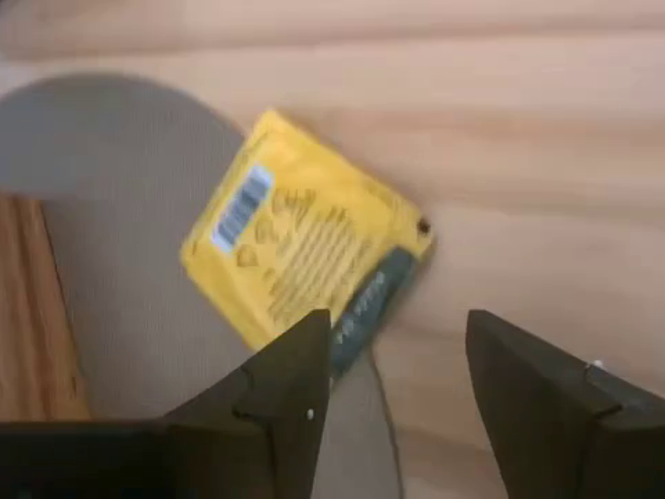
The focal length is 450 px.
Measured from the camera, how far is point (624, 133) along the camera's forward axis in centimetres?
10.9

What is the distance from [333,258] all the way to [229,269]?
0.039m

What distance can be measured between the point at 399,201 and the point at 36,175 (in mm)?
189

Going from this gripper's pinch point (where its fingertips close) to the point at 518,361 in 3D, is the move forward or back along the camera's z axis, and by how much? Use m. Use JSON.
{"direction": "back", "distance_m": 0.031}

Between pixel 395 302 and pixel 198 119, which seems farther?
pixel 198 119

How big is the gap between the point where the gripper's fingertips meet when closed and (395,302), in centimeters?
2.3

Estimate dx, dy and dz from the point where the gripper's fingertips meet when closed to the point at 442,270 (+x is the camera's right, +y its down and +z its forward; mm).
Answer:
(14, -13, 18)

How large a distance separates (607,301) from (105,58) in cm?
22.6

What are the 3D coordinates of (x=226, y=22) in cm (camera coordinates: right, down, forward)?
(-4.2, -8.9, 18.0)

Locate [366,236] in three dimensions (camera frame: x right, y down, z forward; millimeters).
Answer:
(10, -4, 133)

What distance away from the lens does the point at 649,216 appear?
0.104 meters

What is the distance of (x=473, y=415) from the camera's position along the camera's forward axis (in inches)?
4.61

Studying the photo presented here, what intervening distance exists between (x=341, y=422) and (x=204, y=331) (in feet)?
0.197

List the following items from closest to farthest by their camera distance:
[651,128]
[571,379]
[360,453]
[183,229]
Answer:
[571,379] < [651,128] < [360,453] < [183,229]

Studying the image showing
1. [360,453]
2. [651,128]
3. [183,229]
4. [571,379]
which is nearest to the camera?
[571,379]

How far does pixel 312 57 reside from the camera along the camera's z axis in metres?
0.158

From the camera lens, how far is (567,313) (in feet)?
0.360

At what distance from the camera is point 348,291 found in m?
0.134

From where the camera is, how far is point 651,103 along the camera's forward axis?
107mm

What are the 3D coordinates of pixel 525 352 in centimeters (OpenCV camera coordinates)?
(3.5, 1.9, 7.9)

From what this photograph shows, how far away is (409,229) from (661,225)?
0.205 feet

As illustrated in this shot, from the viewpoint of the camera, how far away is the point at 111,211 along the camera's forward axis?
19.6 cm

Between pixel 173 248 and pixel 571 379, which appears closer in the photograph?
pixel 571 379

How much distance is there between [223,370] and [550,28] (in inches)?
5.76

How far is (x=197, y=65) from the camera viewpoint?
0.607 ft

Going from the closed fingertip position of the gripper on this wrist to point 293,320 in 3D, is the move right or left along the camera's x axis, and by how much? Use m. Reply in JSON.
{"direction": "left", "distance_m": 0.030}
